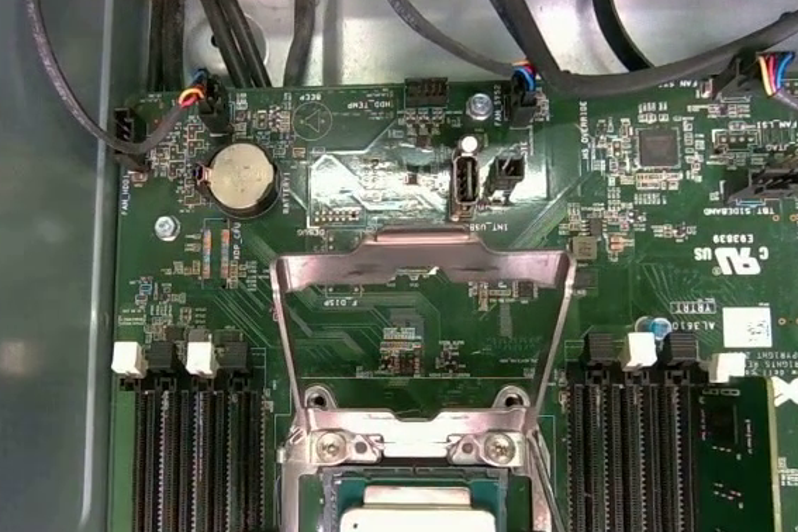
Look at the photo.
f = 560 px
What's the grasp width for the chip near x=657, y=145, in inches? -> about 0.4 in
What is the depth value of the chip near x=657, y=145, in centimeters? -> about 16.1 cm
